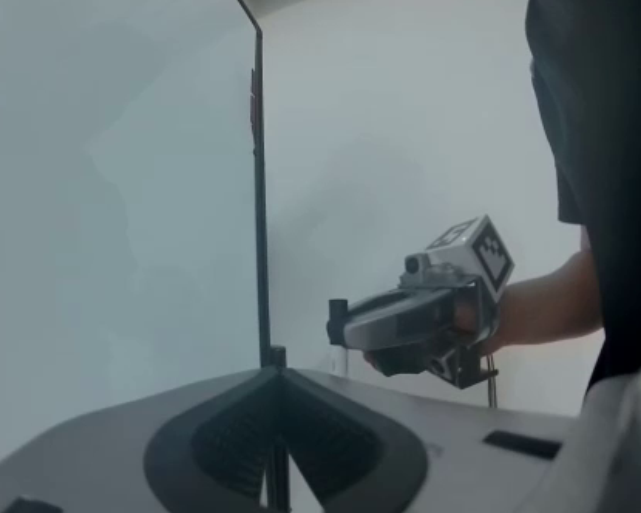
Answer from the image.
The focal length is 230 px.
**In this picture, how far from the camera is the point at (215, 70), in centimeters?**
20.4 cm

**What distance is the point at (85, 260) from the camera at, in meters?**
0.082 m

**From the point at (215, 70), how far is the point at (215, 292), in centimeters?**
24.8 cm

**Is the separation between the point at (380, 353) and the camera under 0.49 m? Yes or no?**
yes

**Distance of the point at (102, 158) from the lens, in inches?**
3.6 in

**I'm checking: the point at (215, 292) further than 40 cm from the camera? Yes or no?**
no

